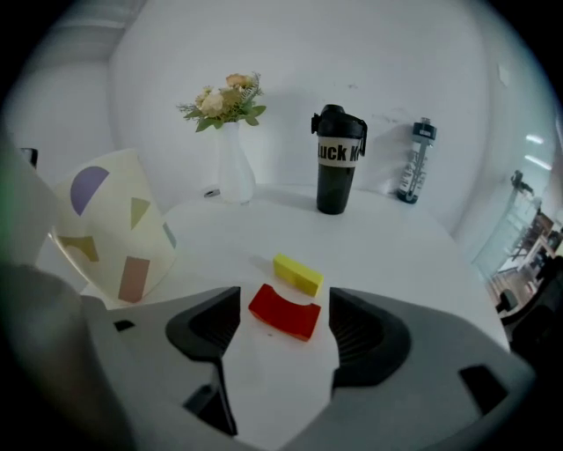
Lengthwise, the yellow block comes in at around 0.060 meters.
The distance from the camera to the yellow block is 0.138 meters.
